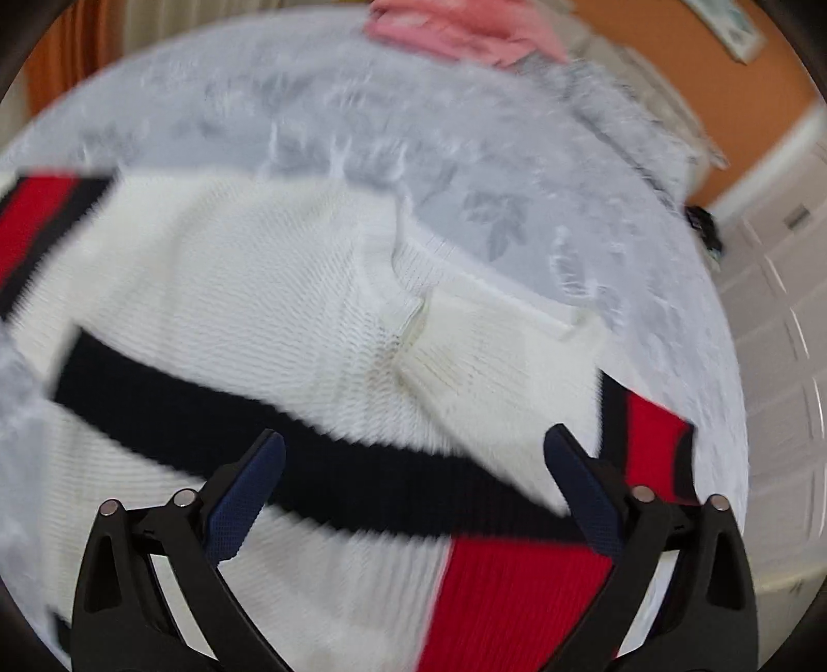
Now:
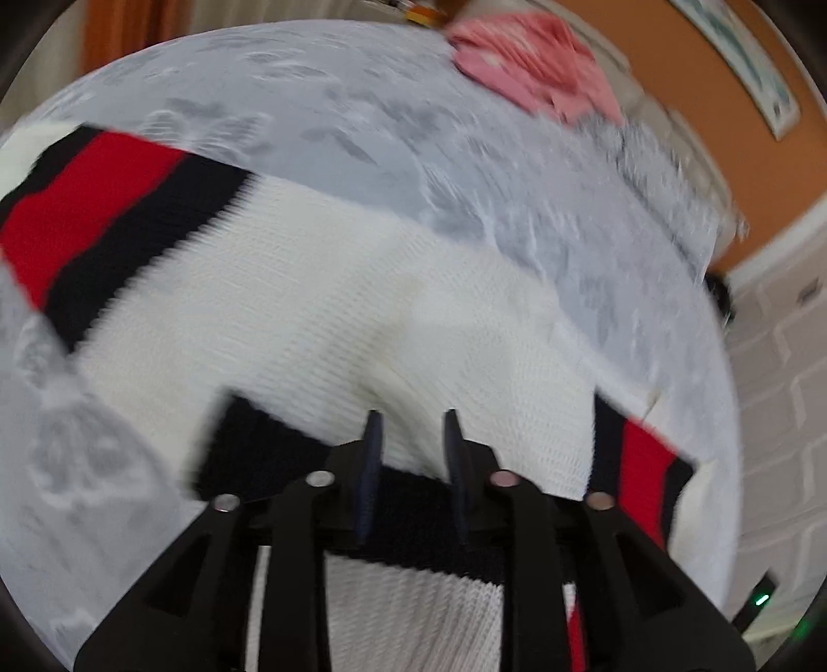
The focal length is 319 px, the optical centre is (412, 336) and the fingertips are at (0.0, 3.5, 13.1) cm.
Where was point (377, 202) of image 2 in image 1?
[205, 166]
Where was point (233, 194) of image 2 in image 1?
[95, 198]
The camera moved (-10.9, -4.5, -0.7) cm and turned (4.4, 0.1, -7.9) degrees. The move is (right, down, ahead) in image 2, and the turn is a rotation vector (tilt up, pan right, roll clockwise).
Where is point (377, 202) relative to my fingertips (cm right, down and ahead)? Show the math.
Same point in image 1: (205, 166)
Lens distortion: too large to triangulate
Estimated depth ≈ 20.6 cm
Right of the camera ≈ -2.4 cm
Down from the camera ≈ -9.2 cm
From the fingertips = (right, down, depth) − fingertips = (-2.4, -9.2, 20.6) − (0.0, 3.5, 13.1) = (-2.4, -12.7, 7.5) cm
Would the fingertips close on that exact spot? no
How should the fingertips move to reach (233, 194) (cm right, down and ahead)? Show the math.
Same point in image 1: (95, 198)
Lens distortion: too large to triangulate
Estimated depth ≈ 14.6 cm
Right of the camera ≈ -10.1 cm
Down from the camera ≈ -8.0 cm
From the fingertips = (right, down, depth) − fingertips = (-10.1, -8.0, 14.6) − (0.0, 3.5, 13.1) = (-10.1, -11.5, 1.5) cm
Would the fingertips close on that exact spot? no
